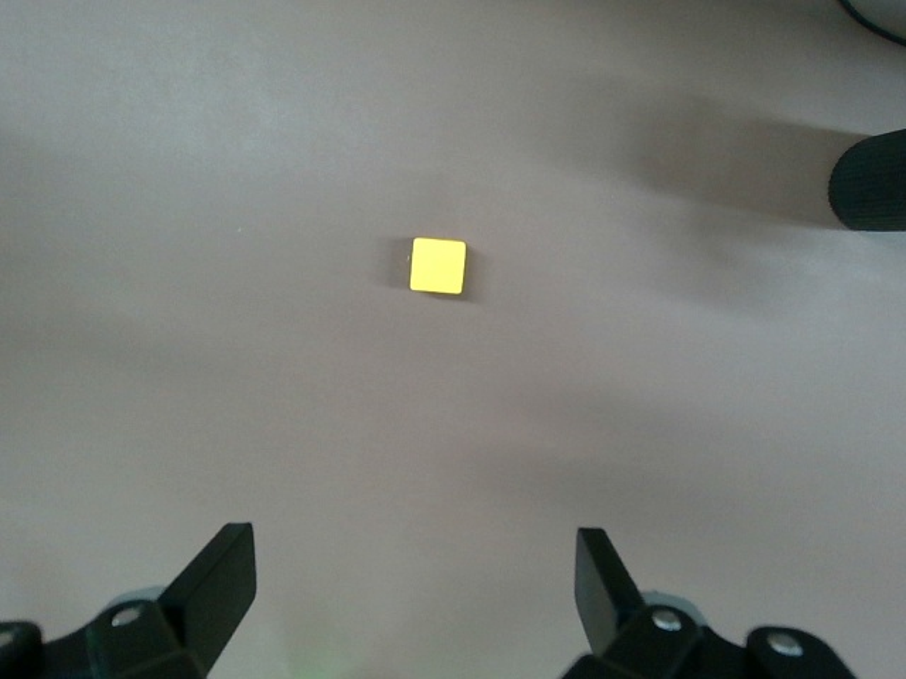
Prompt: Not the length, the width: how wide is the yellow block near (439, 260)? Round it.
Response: I'd estimate 5 centimeters.

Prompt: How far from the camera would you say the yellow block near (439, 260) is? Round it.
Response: Looks like 52 centimeters.

